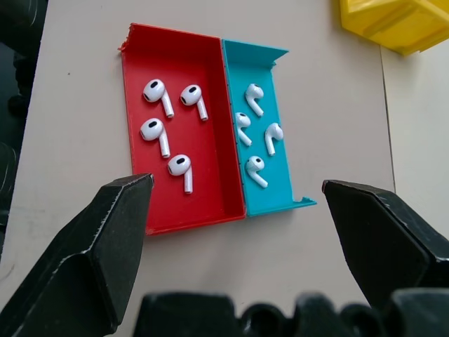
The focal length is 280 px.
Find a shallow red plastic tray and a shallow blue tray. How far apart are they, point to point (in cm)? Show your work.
Shallow red plastic tray: at (181, 59), depth ~ 23.5 cm
Shallow blue tray: at (248, 62), depth ~ 26.7 cm
Difference in the image plane ~ 6.1 cm
Depth difference = 26.7 - 23.5 = 3.2 cm
Distance = sqrt(difference in the image plane**2 + depth difference**2) = sqrt(6.1**2 + 3.2**2) = 6.9 cm
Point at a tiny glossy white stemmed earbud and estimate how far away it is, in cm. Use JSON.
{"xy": [179, 164], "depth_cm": 21.0}
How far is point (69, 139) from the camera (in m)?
0.190
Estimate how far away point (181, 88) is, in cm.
23.2
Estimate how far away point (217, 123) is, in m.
0.234
